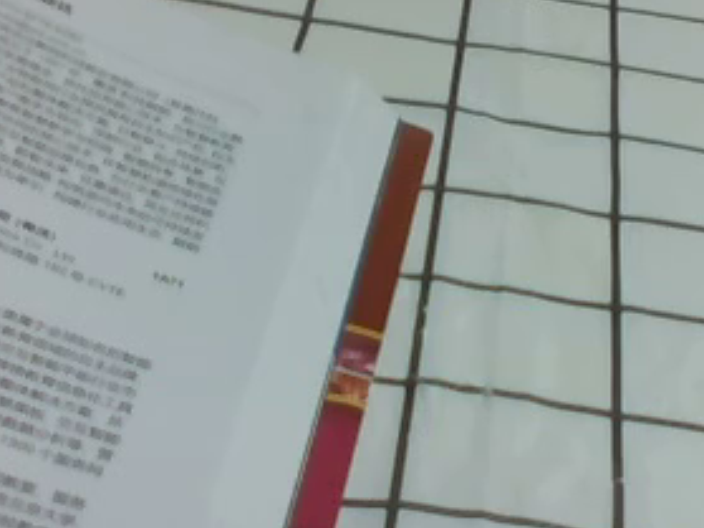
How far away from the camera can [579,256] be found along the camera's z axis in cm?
39.1

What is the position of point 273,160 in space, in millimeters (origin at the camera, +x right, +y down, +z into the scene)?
(-20, -27, 400)

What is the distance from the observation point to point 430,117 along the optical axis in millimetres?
436

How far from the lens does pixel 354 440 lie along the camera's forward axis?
326 mm

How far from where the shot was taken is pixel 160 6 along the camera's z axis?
1.467 ft

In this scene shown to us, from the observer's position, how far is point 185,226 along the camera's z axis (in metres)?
0.368

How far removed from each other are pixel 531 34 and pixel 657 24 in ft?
0.148

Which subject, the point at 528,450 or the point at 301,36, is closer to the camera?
the point at 528,450

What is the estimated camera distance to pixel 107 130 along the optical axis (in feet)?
1.256

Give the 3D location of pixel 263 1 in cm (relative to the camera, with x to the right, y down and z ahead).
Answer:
(-2.7, -8.1, 48.1)

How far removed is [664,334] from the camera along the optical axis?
1.210 ft

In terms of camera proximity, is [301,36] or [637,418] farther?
[301,36]

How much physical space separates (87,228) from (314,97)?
98 millimetres

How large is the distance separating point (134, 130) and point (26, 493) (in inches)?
4.61

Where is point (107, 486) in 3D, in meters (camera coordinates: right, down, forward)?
(-0.048, 0.044, 0.305)

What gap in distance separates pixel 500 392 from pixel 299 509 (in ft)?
0.202

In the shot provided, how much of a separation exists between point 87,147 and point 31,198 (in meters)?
0.026

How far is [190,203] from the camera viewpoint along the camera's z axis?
37.7cm

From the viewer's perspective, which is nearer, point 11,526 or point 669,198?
point 11,526

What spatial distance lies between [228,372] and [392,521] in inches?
2.02

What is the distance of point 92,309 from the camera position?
342mm
